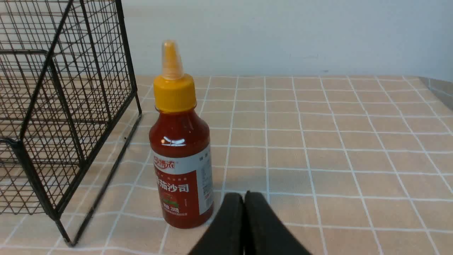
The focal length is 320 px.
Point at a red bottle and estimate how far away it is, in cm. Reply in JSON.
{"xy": [182, 159], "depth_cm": 26.7}
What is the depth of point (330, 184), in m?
0.379
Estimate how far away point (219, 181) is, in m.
0.383
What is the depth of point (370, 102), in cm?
52.0
